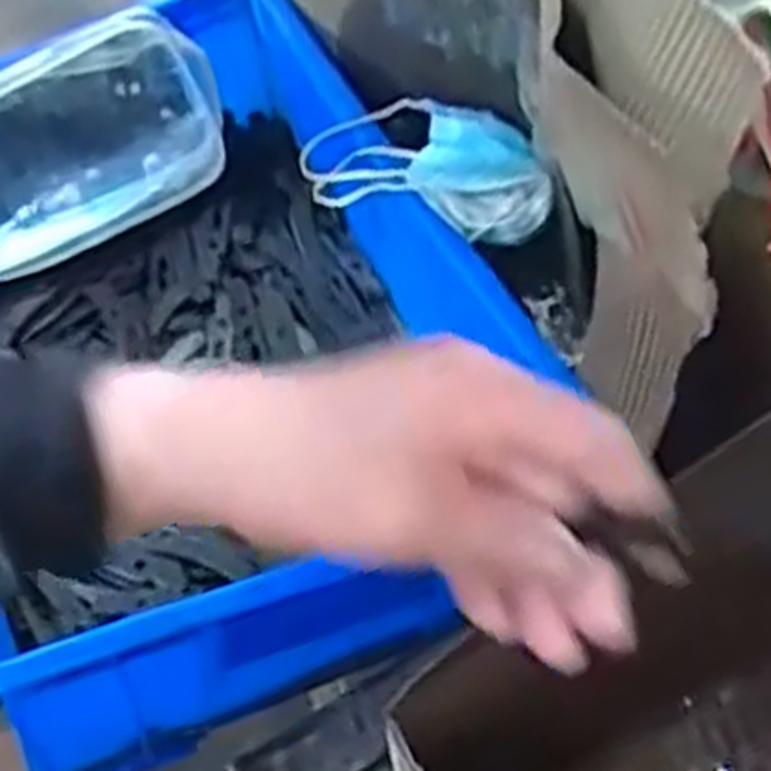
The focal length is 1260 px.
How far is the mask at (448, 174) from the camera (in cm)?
64.4
